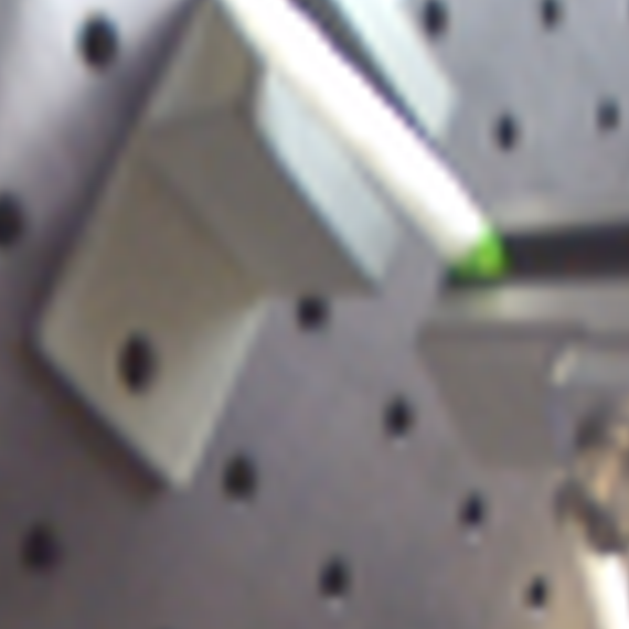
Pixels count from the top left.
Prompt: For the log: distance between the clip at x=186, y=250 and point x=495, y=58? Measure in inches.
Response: 3.1

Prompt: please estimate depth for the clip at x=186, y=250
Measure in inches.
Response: 6.6

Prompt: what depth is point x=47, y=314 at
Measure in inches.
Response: 6.0

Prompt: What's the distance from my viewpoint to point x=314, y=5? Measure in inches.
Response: 6.2

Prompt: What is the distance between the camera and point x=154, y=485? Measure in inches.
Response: 6.6

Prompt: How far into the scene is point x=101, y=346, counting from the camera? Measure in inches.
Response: 6.2

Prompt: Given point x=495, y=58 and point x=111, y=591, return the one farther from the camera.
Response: point x=495, y=58

